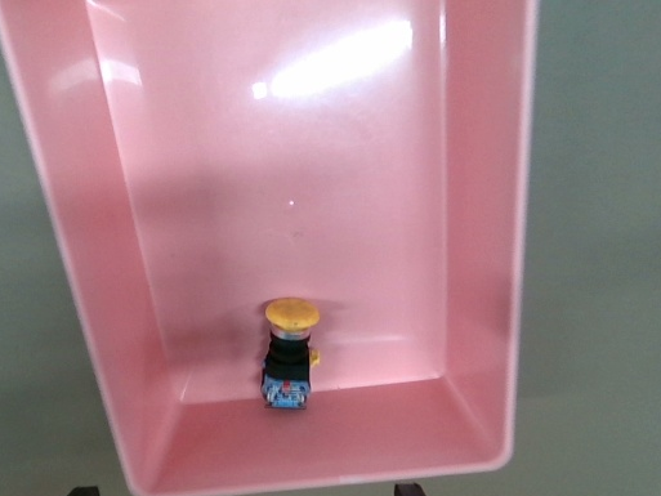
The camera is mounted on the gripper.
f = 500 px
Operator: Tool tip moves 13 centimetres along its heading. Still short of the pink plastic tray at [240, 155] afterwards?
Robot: yes
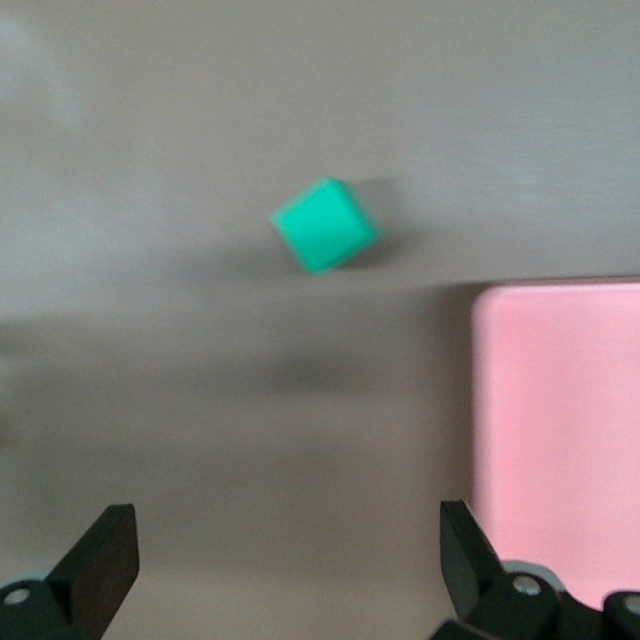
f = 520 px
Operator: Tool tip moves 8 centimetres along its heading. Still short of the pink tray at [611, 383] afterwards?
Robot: yes
